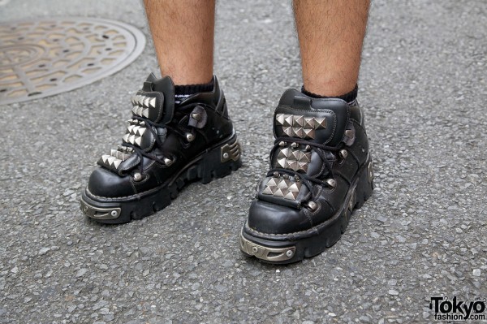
Determine whether the metal plate on sole @ column 266, row 251 is located at a distance greater than 2 m from the camera. True or false?
false

Give an estimate of the distance between the boot tongue @ column 311, row 118 and the black ankle sock @ column 342, row 97. Answer in a sentence.
They're about 0.08 m apart.

How far is the boot with metal studs @ column 308, row 179 from where the picture was taken? Tell me briefly.
Close to 1.25 m.

Estimate how far from the lens the boot tongue @ column 311, row 118 is. Tell me briefly.
Depth: 1.26 m.

Tell me the distance from the viewpoint to the black ankle sock @ column 342, row 97. Tell me briefly.
Depth: 1.31 m.

Is distance camera to the boot toe cap @ column 276, row 218 smaller than 0.62 m? True or false?
false

Where along the depth axis is the point at column 269, row 205, counting from the camera? Tell me briefly.
1.24 m.

Judging from the image, how far is the boot toe cap @ column 276, row 218 from the thick rubber sole @ column 170, row 189? Answer in a sentence.
That's roughly 0.23 m.

